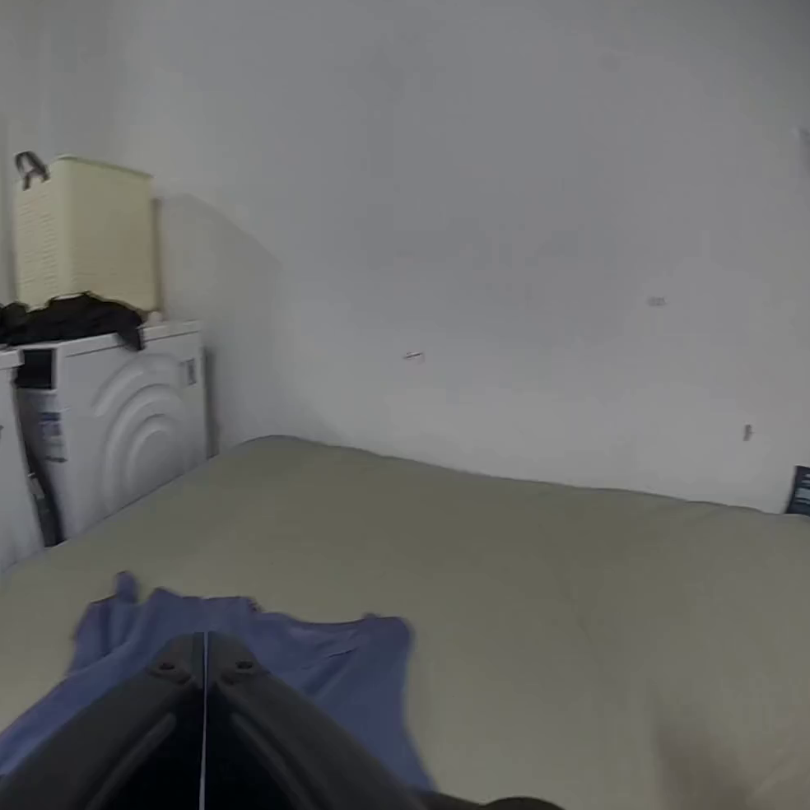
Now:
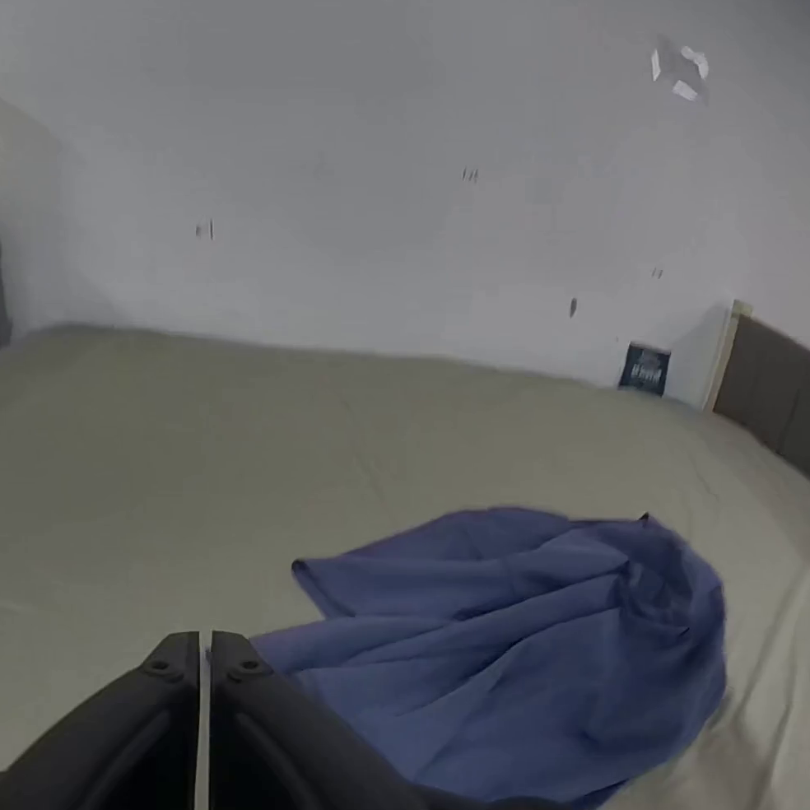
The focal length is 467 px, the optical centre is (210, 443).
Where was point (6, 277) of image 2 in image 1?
[218, 382]
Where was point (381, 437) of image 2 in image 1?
[582, 572]
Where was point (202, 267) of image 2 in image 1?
[410, 390]
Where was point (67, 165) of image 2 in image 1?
[283, 282]
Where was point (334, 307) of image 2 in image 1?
[531, 435]
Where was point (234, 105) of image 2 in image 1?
[440, 234]
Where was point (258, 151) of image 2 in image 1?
[464, 280]
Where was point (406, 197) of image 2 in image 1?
[598, 327]
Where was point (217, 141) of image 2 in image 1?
[426, 270]
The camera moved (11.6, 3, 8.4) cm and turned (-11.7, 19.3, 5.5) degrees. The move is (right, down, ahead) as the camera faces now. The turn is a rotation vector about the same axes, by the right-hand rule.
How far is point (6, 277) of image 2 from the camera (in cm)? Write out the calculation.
In image 1: (218, 382)
Lens distortion: too large to triangulate
Depth ~ 125.2 cm
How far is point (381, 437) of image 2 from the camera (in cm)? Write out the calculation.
In image 1: (582, 572)
Lens distortion: too large to triangulate
Depth ~ 67.0 cm
